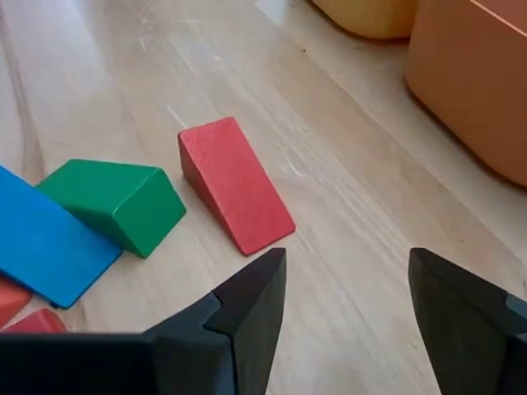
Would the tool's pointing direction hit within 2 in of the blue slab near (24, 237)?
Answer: no
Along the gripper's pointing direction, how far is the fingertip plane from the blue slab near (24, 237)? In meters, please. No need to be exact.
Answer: 0.02
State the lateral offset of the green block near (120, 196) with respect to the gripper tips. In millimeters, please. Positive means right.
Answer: -87
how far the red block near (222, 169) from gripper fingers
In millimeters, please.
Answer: 83
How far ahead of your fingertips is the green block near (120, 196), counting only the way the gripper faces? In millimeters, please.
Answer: 34
